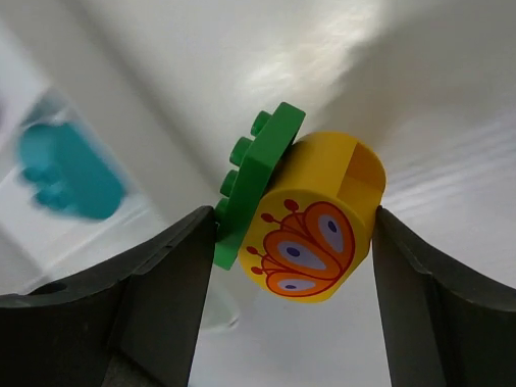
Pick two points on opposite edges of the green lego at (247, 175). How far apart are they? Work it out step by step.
True span ≈ 5.3 cm
Opposite edges: (216, 240), (283, 103)
Span in pixels = sqrt((283 - 216)^2 + (240 - 103)^2) = 153 px
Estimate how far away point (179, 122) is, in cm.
22.7
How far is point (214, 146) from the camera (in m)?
0.226
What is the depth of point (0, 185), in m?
0.331
